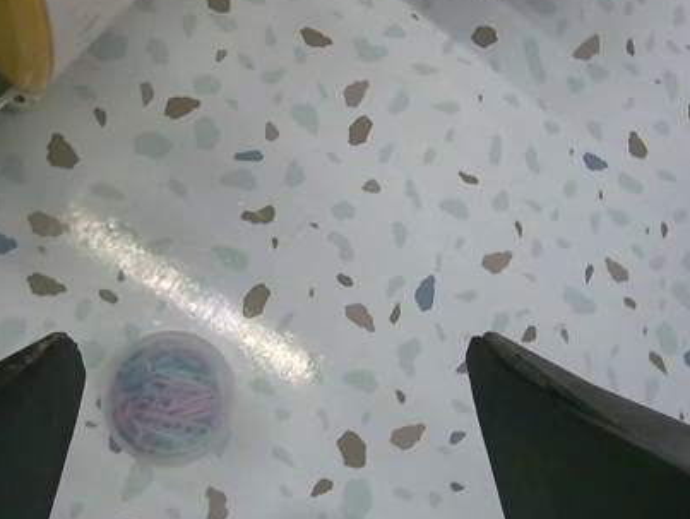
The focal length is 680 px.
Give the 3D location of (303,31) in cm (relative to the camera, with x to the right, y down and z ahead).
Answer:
(-2.5, -13.4, 39.5)

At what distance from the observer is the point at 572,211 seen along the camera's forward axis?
0.448 m

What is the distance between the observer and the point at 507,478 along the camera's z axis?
12.8 cm

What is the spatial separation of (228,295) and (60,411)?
230mm

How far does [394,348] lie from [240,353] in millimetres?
90

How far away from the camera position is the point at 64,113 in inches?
13.32

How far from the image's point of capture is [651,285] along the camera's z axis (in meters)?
0.464

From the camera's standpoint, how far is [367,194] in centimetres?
39.6

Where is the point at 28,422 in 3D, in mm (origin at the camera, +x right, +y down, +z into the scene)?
(-55, 28, 111)

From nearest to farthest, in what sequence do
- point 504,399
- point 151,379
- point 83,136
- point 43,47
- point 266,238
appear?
point 504,399 → point 43,47 → point 151,379 → point 83,136 → point 266,238

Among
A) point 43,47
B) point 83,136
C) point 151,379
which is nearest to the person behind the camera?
point 43,47

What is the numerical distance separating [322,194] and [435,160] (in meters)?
0.077

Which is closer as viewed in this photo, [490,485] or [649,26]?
[490,485]

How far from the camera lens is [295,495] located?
1.178 ft

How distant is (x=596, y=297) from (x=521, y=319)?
0.193ft

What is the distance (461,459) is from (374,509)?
0.198ft

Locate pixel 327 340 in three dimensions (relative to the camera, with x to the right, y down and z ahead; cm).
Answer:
(-1.0, 4.5, 37.7)

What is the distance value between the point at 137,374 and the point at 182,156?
0.124 m

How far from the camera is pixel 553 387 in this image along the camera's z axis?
0.361ft

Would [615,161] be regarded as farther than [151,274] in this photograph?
Yes

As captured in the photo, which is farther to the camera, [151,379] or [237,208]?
[237,208]

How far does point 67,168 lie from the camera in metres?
0.336

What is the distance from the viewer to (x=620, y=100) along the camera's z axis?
0.475m
